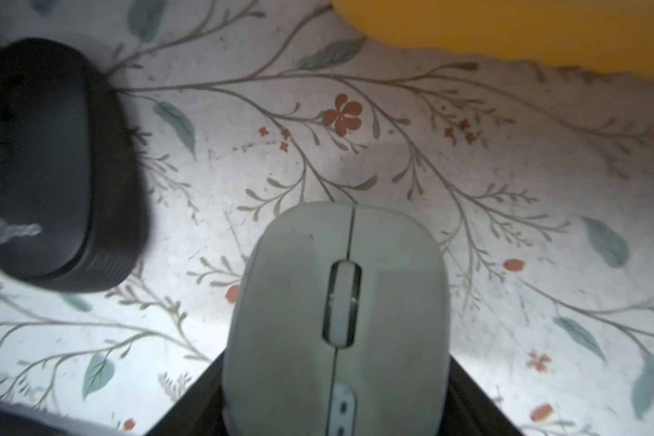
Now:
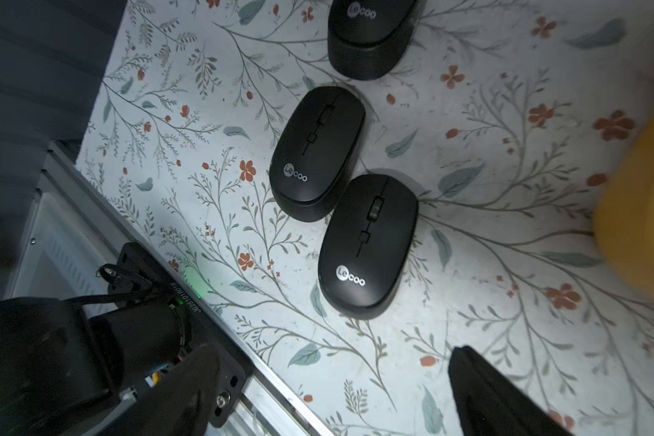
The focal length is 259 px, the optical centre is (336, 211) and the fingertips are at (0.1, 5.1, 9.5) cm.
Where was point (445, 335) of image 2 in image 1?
[238, 248]
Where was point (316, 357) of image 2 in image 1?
[110, 368]
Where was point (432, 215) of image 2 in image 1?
[144, 82]
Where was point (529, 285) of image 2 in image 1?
[299, 123]
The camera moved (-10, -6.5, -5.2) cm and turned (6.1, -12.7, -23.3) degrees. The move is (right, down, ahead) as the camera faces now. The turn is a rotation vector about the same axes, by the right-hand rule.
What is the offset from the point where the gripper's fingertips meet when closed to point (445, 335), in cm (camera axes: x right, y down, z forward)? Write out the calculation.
Match in image 1: (238, 248)
Lens distortion: small
With the camera's turn undone = (238, 248) rotated by (-6.1, 12.7, 23.3) degrees = (286, 244)
Parallax in x = 286 - 445 = -159 px
Pixels from centre = 286 - 336 = -50 px
Depth = (focal length · move right - pixels from centre · move ahead) / parallax = (259 · (-10) - (-50) · (-5.2)) / (-159) = (-2590 - 260) / (-159) = -2850 / (-159) = 17.9 cm
Right of the camera ≈ 7.6 cm
Down from the camera ≈ 8.0 cm
From the fingertips = (right, down, depth) - fingertips = (7.6, 8.0, 17.9) - (0.1, 5.1, 9.5) = (7.5, 2.9, 8.4) cm
Between the fingers? no
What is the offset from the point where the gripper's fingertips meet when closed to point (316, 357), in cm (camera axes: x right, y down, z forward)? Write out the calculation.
Match in image 1: (110, 368)
Lens distortion: small
With the camera's turn undone = (110, 368) rotated by (-6.1, 12.7, 23.3) degrees = (147, 295)
Parallax in x = 147 - 316 = -169 px
Pixels from centre = 147 - 336 = -189 px
Depth = (focal length · move right - pixels from centre · move ahead) / parallax = (259 · (-10) - (-189) · (-5.2)) / (-169) = (-2590 - 982.8) / (-169) = -3572.8 / (-169) = 21.1 cm
Right of the camera ≈ -1.6 cm
Down from the camera ≈ 11.1 cm
From the fingertips = (right, down, depth) - fingertips = (-1.6, 11.1, 21.1) - (0.1, 5.1, 9.5) = (-1.7, 6.0, 11.6) cm
Between the fingers? no
